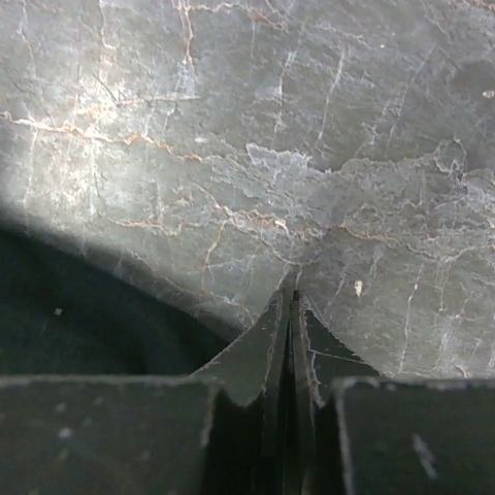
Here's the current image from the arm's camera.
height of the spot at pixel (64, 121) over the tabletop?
0 millimetres
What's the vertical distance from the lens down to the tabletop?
142 millimetres
